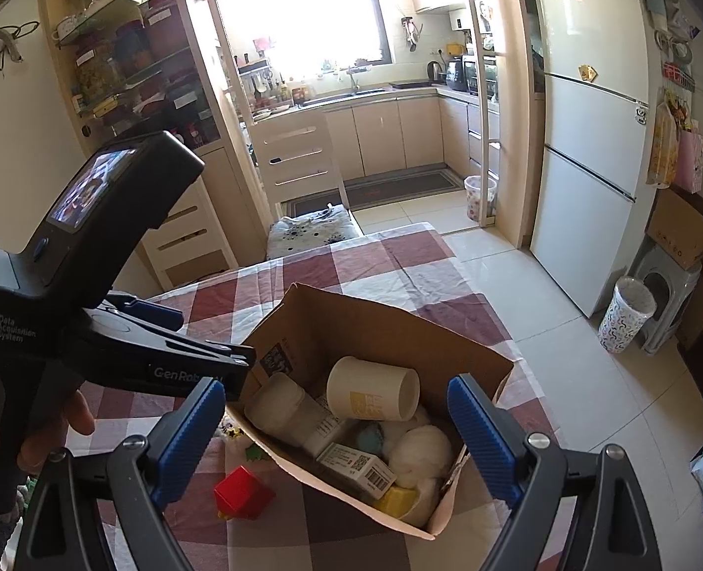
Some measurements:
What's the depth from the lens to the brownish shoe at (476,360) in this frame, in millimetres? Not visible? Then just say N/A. N/A
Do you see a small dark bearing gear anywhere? nope
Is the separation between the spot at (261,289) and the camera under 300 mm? nope
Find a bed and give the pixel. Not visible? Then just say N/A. N/A
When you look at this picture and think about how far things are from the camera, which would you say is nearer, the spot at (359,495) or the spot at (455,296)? the spot at (359,495)
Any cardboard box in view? yep
